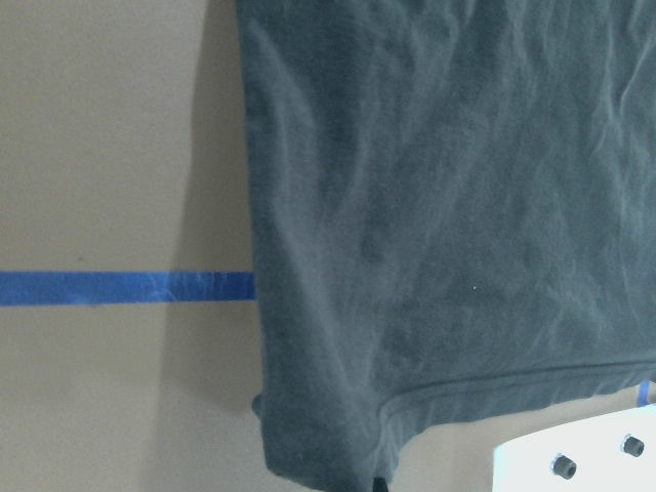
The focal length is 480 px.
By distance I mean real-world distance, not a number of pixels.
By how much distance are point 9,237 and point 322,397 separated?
9.8cm

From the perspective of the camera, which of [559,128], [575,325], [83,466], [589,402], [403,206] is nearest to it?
[83,466]

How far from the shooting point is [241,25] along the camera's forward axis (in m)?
0.140

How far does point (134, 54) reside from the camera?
0.132 metres

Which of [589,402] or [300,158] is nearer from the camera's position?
[300,158]

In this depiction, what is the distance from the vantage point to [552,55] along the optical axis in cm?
20.1

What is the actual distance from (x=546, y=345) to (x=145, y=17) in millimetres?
212

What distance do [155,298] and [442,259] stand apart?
0.108 meters

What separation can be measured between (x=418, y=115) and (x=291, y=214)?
0.061 metres

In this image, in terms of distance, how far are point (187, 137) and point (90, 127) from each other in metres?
0.026

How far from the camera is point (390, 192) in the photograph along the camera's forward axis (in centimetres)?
17.2

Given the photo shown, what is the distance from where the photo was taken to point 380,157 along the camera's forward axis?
0.167m

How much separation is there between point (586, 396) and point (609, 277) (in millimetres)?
68

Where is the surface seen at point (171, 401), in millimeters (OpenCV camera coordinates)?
(-51, 50, 156)

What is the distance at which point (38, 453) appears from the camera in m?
0.140

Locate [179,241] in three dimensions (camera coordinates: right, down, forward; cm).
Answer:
(-4.6, -0.2, 14.7)

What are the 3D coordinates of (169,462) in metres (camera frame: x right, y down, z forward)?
(-0.053, 0.072, 0.159)

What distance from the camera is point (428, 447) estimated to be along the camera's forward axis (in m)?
0.214

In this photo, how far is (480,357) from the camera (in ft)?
0.686

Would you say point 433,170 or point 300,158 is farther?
point 433,170

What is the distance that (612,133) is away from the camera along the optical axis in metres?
0.227

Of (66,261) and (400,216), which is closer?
(66,261)

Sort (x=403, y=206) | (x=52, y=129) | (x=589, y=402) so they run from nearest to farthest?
(x=52, y=129) → (x=403, y=206) → (x=589, y=402)
